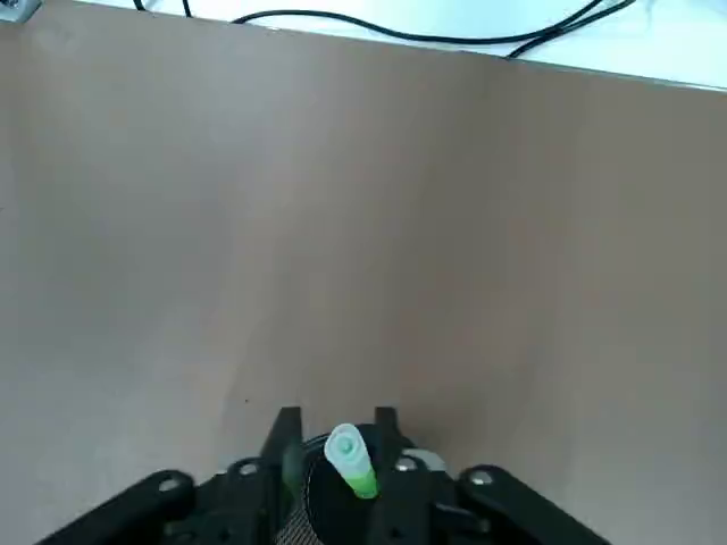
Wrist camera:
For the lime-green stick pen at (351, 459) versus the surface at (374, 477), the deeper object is the surface at (374, 477).
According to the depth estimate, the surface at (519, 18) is 37.2 cm from the camera.
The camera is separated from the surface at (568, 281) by 30.3 cm.
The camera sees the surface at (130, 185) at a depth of 35.8 cm.
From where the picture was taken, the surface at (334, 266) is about 32.2 cm away.
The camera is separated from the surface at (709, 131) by 32.4 cm.
